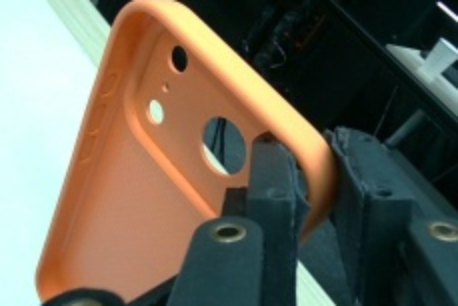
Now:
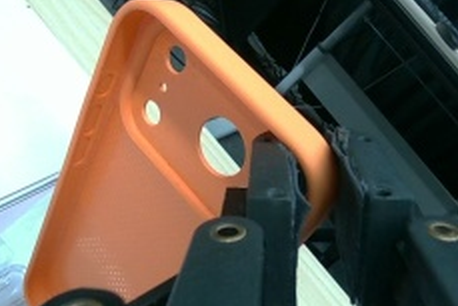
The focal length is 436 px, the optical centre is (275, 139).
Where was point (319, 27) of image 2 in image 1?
[384, 123]
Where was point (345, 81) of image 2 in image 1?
[412, 174]
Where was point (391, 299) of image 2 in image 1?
on the gripper
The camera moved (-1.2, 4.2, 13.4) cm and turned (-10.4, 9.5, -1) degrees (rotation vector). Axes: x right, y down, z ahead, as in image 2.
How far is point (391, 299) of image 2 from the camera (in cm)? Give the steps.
In image 1: it moves with the camera, so can't triangulate
Depth by eye ~ 7.8 cm
